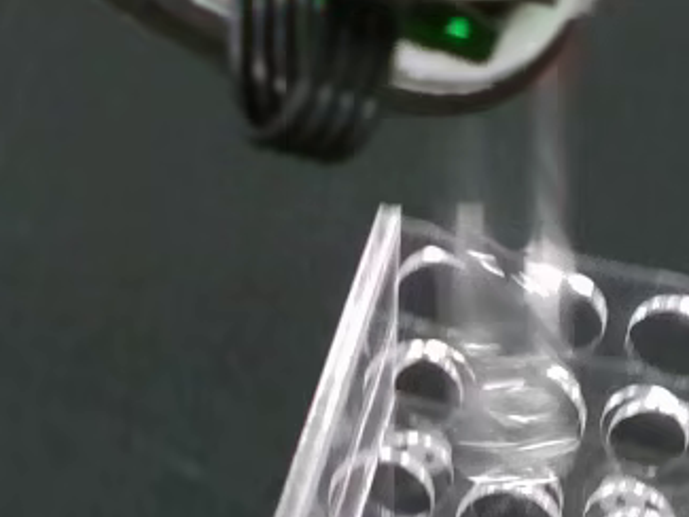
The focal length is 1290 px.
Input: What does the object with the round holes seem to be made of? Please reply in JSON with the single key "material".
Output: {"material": "clear plastic"}
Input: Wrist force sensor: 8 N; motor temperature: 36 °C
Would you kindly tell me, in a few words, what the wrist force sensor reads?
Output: 8 N
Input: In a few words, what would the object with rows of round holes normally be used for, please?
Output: Holding tubes upright
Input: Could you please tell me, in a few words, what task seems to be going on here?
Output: Lining up with a holder's holes
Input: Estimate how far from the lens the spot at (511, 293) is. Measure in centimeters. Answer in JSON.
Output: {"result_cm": 35.3}
